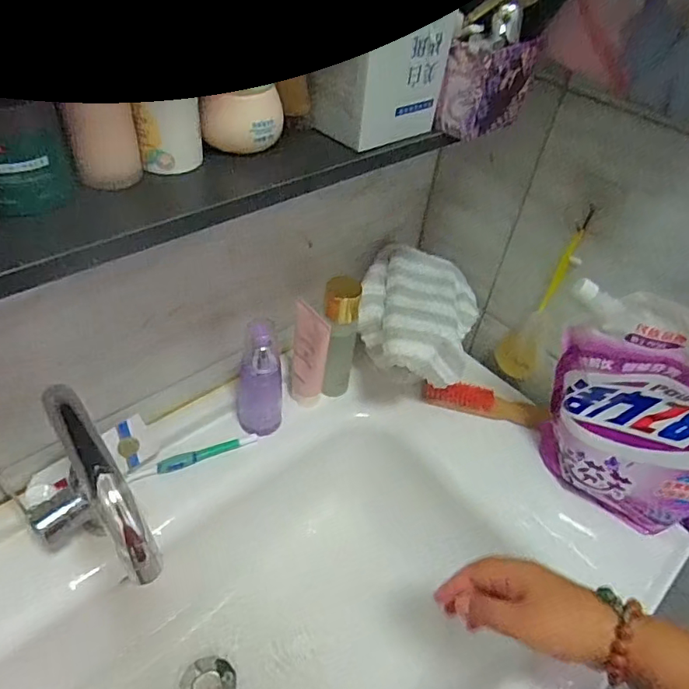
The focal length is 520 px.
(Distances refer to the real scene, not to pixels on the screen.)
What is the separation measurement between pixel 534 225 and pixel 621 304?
0.582 feet

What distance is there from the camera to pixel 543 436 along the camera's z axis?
25.28 inches

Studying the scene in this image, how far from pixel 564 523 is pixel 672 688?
0.317m

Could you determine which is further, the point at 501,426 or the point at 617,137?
the point at 501,426

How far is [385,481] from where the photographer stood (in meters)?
0.670

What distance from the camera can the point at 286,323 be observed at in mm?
633

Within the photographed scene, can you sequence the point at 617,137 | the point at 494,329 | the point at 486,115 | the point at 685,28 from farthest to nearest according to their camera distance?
the point at 494,329, the point at 617,137, the point at 486,115, the point at 685,28

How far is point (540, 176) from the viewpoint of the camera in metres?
0.593

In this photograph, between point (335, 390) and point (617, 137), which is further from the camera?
point (335, 390)

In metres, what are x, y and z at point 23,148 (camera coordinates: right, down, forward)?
(-0.180, -0.110, 0.292)

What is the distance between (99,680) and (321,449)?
335 mm

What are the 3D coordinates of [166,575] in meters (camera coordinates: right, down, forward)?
(-0.204, 0.265, 0.594)

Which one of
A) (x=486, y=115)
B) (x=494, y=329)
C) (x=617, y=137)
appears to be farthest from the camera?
(x=494, y=329)

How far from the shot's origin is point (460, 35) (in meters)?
0.408

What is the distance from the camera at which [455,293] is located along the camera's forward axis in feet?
2.134

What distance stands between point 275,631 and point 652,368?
50.4 cm

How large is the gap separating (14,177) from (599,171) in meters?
0.513

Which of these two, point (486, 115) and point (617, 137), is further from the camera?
point (617, 137)

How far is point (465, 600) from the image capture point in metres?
0.431

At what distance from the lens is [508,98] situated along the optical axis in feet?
1.498

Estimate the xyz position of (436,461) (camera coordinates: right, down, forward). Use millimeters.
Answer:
(117, 149, 661)

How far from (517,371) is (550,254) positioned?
17.0 cm

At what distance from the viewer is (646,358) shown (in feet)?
1.631
